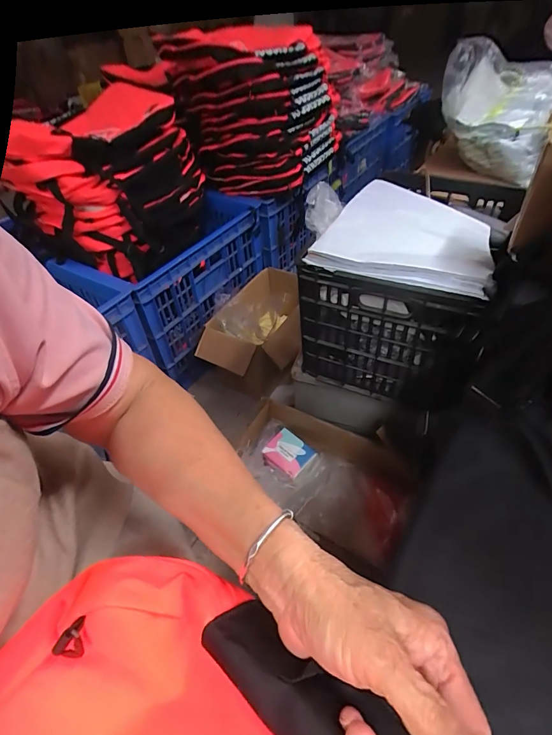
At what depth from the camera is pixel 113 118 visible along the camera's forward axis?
115.1 cm

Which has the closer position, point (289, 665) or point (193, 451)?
point (289, 665)

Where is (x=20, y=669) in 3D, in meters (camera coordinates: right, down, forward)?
(-0.177, 0.210, 0.270)

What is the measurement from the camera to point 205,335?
1.271 meters

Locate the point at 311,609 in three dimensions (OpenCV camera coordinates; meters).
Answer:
(0.019, 0.130, 0.209)

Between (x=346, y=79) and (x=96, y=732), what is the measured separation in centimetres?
208.4

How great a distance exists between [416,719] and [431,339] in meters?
0.584

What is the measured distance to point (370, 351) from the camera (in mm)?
737

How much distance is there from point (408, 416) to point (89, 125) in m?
1.254

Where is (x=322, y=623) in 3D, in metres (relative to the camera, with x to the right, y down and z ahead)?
(0.024, 0.133, 0.202)

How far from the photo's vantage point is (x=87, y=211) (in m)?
1.078

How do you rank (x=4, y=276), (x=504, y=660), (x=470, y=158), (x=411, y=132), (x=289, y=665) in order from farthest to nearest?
(x=411, y=132), (x=470, y=158), (x=504, y=660), (x=289, y=665), (x=4, y=276)

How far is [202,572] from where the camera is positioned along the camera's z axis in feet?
0.940

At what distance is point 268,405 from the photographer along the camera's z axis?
0.970 metres

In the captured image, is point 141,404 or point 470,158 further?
point 470,158

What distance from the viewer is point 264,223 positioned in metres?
1.435

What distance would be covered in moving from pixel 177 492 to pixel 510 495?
0.265m

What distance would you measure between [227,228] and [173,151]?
0.272 m

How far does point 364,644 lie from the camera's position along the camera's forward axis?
0.190 meters

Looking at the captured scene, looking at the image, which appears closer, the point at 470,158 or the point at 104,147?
the point at 104,147

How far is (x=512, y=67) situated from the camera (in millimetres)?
1095

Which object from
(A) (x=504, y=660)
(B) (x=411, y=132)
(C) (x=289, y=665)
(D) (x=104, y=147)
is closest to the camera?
(C) (x=289, y=665)

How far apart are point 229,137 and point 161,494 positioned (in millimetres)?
1288
